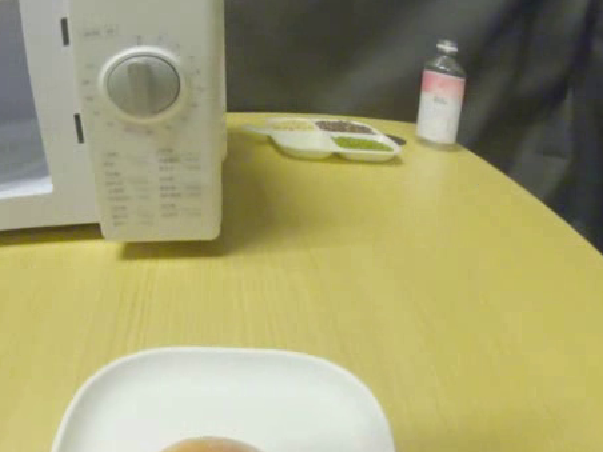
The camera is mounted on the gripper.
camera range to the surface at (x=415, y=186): 45.9cm.
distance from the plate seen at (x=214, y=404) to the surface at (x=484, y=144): 79.4cm.
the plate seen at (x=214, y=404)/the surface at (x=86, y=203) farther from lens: The surface at (x=86, y=203).
